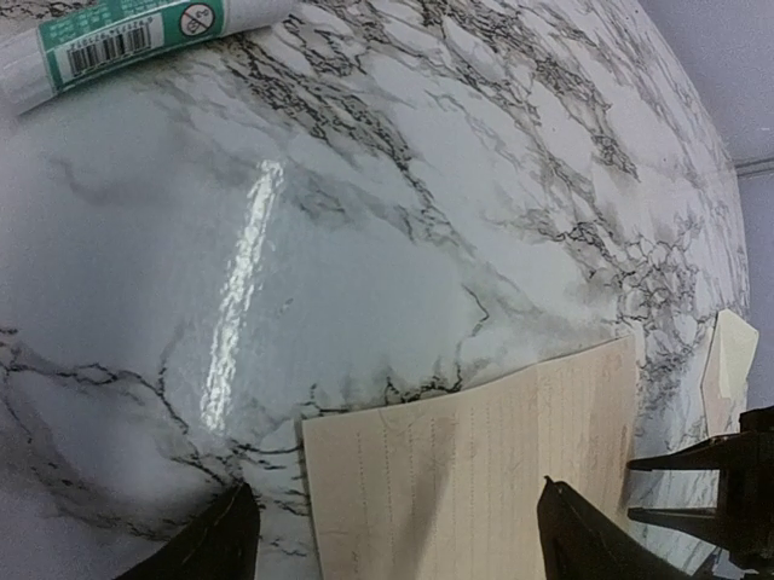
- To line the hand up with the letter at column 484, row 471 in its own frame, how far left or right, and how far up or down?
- 3.3 cm right / 3.2 cm down.
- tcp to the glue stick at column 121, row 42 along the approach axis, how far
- 2.7 cm.
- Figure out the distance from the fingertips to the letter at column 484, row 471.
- 6.1 cm.
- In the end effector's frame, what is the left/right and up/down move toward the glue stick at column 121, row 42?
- 6.7 cm left / 11.4 cm up.
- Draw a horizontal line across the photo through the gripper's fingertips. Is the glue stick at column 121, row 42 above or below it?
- Above.
